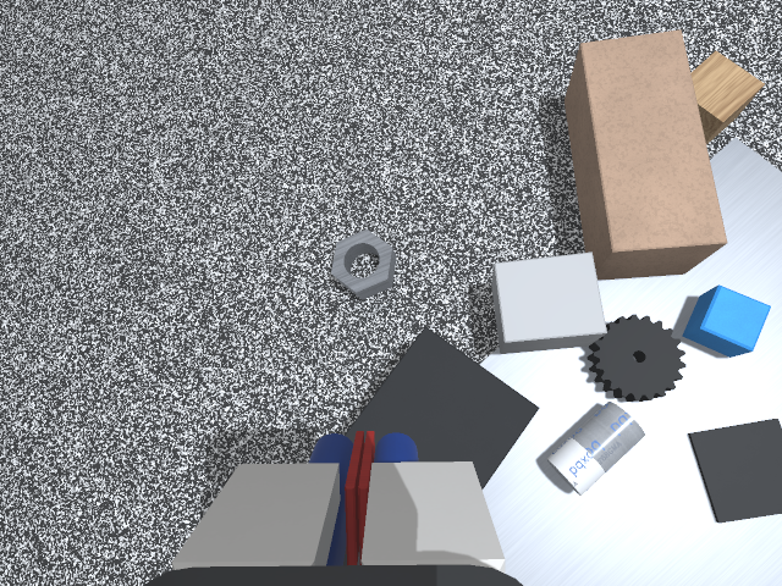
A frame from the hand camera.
Q1. Calculate the gripper-frame translation, excluding approach, that aligns the gripper with the nut. No need to be exact. Use a full sentence.
A1. Getting the TCP in line with the nut takes 0.02 m left and 0.06 m up.

Q2. left or right of the jaws: the block at [548, 303]
Use a full sentence.
A2. To line up with the block at [548, 303], the gripper must shift right.

Q3. Give the lateral move that would center the gripper on the battery. No need to be exact. Use a full sentence.
A3. The lateral move that lines the hand up with the battery is 0.12 m right.

Q4. fingertips to the block at [726, 321], full move in tool frame pls
No need to be exact. Use a full sentence.
A4. The TCP reaches the block at [726, 321] after a tool-frame translation of 0.19 m right, 0.02 m up and 0.14 m forward.

Q5. What depth would a depth sensor at the camera report for the box at [640, 158]? No need to be exact. Use a full sentence.
A5. Judging by eye, the box at [640, 158] is 0.28 m from the camera.

